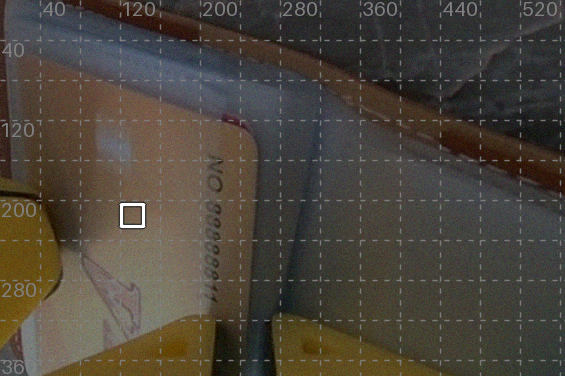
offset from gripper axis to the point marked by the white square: Left 1.9 cm, up 1.5 cm
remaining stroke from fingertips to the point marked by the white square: 1.3 cm
